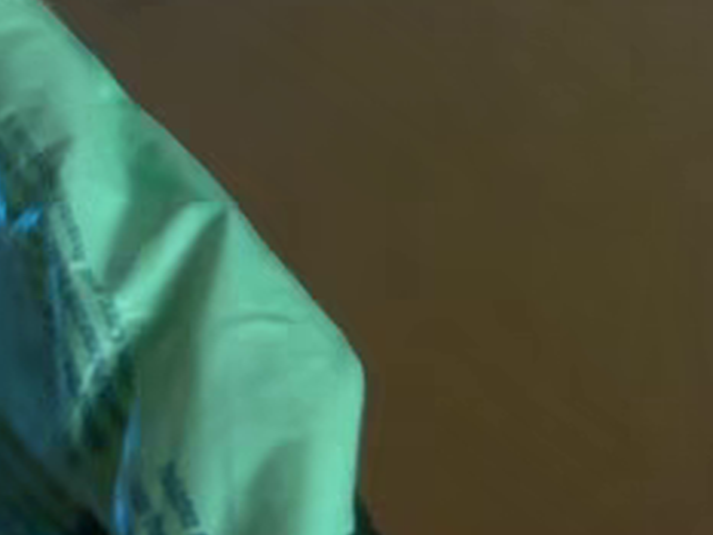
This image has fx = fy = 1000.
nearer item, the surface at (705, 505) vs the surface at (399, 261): surface at (399, 261)
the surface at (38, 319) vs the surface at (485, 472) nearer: surface at (38, 319)
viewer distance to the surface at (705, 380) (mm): 351
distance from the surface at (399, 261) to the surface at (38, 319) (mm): 239
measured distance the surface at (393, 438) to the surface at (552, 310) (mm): 78
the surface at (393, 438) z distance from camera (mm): 368
